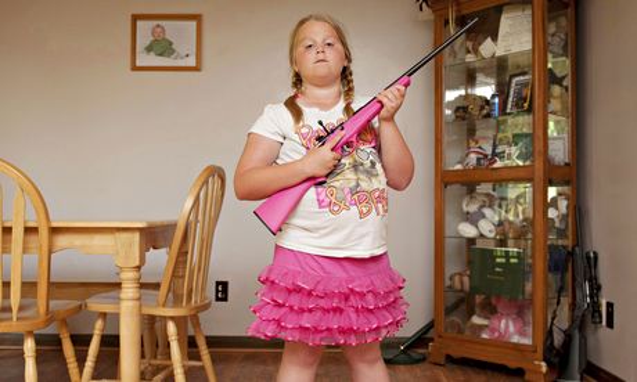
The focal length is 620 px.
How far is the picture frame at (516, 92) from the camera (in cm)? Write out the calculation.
Edge pixels: (520, 72), (516, 113)
Actual size ≈ 18.1 cm
Size in pixels = √((520 - 516)² + (113 - 72)²) = 41 px
Depth = focal length · actual size / size in pixels = 620 · 18.1 / 41 = 273.7 cm
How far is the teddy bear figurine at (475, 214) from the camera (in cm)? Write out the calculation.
Edge pixels: (475, 190), (475, 238)
Actual size ≈ 22.0 cm
Size in pixels = 238 - 190 = 48 px
Depth = focal length · actual size / size in pixels = 620 · 22.0 / 48 = 284.2 cm
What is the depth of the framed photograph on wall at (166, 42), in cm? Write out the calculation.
Edge pixels: (130, 42), (202, 42)
Actual size ≈ 37.5 cm
Size in pixels = 202 - 130 = 72 px
Depth = focal length · actual size / size in pixels = 620 · 37.5 / 72 = 322.9 cm
